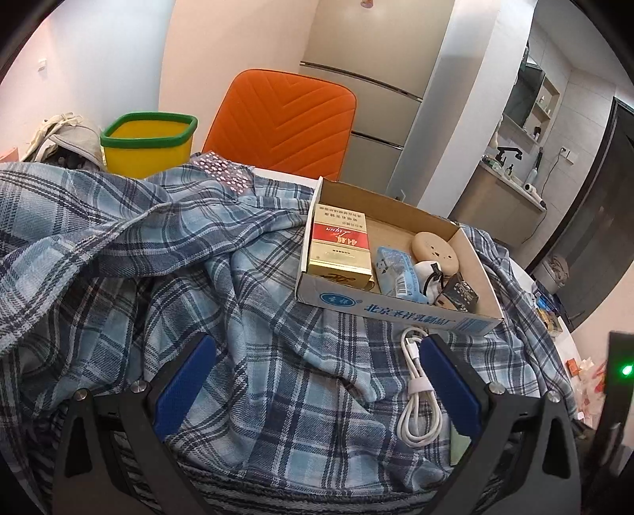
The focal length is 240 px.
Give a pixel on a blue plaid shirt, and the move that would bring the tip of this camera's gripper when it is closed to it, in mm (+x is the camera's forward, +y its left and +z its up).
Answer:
[166, 246], offset (33, 115, 49)

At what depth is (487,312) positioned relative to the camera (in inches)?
9.54

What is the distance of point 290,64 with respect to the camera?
3.348 feet

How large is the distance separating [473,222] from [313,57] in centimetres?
126.3

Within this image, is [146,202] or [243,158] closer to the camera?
[146,202]

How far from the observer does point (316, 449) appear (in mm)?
130

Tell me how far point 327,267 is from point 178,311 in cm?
12.5

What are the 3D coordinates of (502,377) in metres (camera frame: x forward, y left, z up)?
(0.201, -0.220, -0.134)

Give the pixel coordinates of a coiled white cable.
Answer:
(416, 396)

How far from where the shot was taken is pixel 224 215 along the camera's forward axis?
0.243m

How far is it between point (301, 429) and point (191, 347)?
0.102 metres

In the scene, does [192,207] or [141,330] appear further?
[192,207]

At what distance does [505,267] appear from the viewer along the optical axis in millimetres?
359

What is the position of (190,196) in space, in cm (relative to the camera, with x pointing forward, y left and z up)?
(22.8, 13.3, 7.2)

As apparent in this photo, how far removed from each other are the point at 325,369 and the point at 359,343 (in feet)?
0.144

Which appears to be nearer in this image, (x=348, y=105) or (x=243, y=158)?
(x=348, y=105)

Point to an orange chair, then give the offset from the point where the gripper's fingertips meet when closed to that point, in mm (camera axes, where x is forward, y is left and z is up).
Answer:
[285, 118], offset (383, 73, 389)

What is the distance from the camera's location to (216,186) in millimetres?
268

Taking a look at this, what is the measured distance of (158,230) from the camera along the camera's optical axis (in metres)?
0.155

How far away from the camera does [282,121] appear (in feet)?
1.701

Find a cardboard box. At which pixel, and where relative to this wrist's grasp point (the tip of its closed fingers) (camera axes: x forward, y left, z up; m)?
(396, 312), offset (0.079, -0.073, -0.009)
